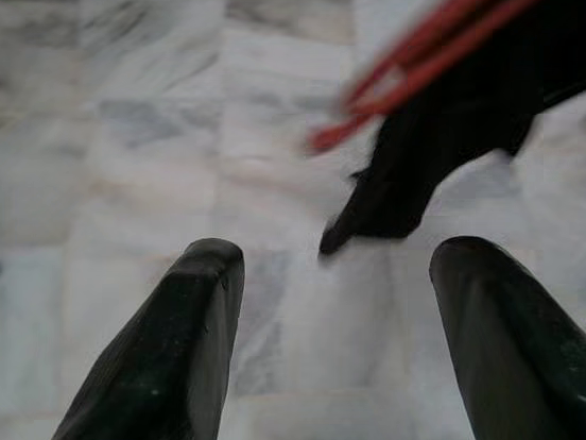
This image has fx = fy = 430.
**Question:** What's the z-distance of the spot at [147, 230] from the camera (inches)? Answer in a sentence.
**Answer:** The distance between the lens and the spot at [147, 230] is 31.8 inches.

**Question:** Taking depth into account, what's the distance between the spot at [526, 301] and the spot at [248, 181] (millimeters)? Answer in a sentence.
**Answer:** The spot at [526, 301] and the spot at [248, 181] are 789 millimeters apart.

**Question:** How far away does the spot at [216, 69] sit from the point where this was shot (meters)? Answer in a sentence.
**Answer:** The spot at [216, 69] sits 0.949 meters from the camera.

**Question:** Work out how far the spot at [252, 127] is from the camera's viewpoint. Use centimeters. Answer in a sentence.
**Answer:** The spot at [252, 127] lies at roughly 88.7 centimeters from the camera.

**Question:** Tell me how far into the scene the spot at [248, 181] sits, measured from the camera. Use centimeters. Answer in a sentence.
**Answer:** Measured from the camera, the spot at [248, 181] is 84.1 centimeters away.

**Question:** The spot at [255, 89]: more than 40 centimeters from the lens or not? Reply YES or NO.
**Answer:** YES.

